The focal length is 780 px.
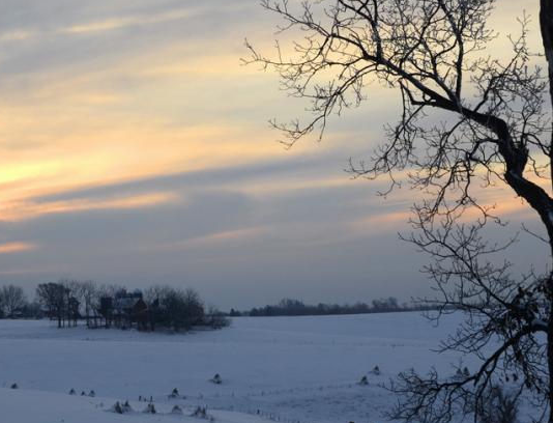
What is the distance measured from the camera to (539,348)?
10.6 metres

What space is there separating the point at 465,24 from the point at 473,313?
3.88 metres

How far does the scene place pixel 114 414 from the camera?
106 ft

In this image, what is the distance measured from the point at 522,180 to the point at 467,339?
85.9 inches

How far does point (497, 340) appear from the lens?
1042cm

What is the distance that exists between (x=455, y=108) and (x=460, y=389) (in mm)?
3884

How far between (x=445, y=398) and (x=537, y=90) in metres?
4.34

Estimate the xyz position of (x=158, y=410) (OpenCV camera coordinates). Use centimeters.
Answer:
(-559, 944, 3766)

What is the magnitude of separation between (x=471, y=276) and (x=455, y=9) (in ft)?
11.8

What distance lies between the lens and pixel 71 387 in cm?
5248

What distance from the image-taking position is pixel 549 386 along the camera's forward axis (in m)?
9.76

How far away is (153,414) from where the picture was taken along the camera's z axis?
32.6 meters

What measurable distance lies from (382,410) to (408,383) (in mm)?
32585

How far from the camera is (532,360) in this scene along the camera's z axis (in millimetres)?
10649

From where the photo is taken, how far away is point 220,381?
175ft

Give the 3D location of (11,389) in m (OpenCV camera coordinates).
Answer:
(-13.41, 8.99, 40.23)

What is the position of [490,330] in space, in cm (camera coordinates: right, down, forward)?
(276, 153, 1005)

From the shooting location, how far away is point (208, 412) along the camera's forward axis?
3590cm
